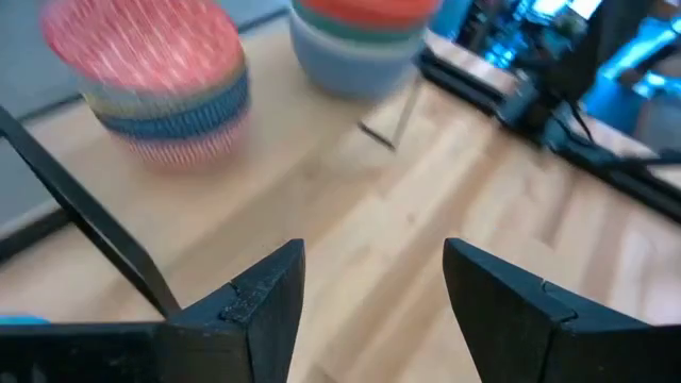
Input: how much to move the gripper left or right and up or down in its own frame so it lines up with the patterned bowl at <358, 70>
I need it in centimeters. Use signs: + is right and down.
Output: 0.4, -5.5
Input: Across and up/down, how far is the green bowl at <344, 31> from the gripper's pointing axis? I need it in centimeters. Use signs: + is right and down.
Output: -1.0, -8.9
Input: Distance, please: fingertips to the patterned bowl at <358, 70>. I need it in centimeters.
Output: 28.0
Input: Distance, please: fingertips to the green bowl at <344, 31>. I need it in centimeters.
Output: 26.8
